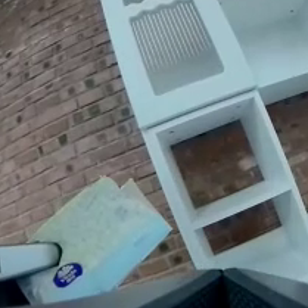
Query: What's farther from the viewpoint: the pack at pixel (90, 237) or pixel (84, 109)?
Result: Pixel (84, 109)
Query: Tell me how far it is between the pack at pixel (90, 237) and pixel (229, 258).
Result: 0.63 meters
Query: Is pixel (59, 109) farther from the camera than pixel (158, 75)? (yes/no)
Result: Yes
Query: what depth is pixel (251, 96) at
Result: 0.49 meters
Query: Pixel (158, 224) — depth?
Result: 0.22 meters
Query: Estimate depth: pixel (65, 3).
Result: 1.03 meters
